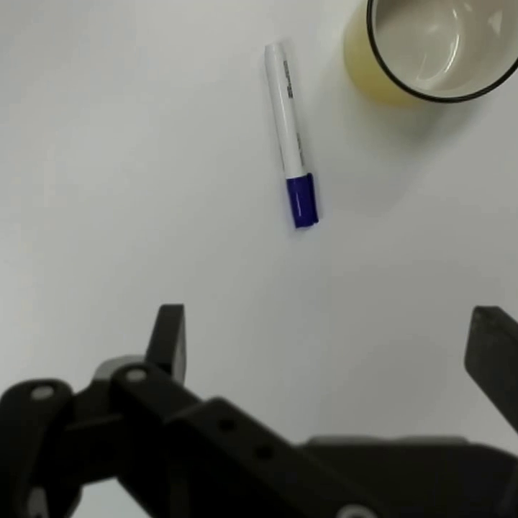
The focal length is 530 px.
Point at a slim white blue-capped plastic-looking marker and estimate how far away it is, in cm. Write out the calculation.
Position in the image: (300, 180)
Edge pixels: (274, 42), (307, 225)
Span in pixels = √((307 − 274)² + (225 − 42)²) = 186 px
Physical span ≈ 13.3 cm
Depth = focal length × physical span ÷ span in pixels = 530 × 13.3 ÷ 186 = 37.9 cm
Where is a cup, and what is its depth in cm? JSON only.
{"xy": [434, 51], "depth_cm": 37.9}
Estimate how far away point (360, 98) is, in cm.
38.9
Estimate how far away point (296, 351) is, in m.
0.427
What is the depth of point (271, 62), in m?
0.378
